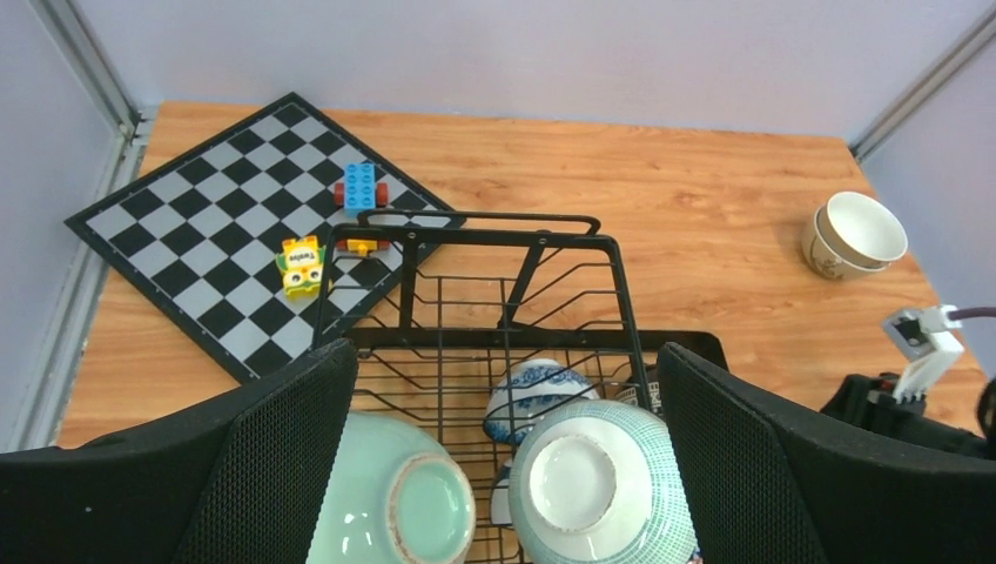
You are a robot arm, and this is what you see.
Question: How much left-right adjustment before the fingers are lined up with the dish rack @ x=517, y=296 in m?
Answer: right by 0.006

Question: Along the approach vector, what's the offset from the TCP to the dish rack @ x=517, y=296 in m? Digits only.
Answer: 0.203

Question: Quick one: fingertip distance to the white bowl @ x=596, y=492 in m? Digits only.
Answer: 0.136

Question: left or right to line up w/ the mint green bowl @ x=396, y=517?
Answer: left

